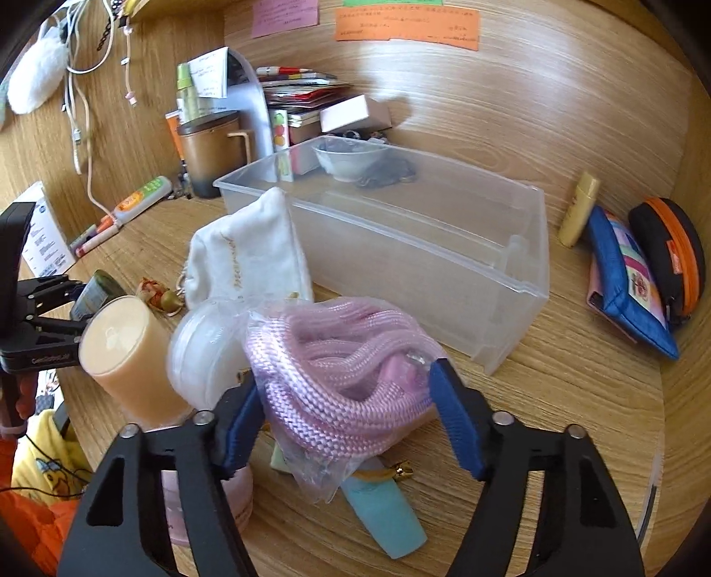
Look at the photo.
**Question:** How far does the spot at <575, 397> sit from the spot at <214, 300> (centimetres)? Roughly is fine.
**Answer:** 25

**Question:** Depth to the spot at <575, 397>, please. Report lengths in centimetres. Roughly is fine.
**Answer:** 14

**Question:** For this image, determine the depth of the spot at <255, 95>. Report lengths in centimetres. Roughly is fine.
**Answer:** 27

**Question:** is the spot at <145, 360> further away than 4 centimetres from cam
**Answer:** Yes.

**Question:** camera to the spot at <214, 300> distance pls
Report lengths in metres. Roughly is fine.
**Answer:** 0.13

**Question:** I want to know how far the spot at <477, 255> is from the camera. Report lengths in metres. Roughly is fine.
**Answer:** 0.25

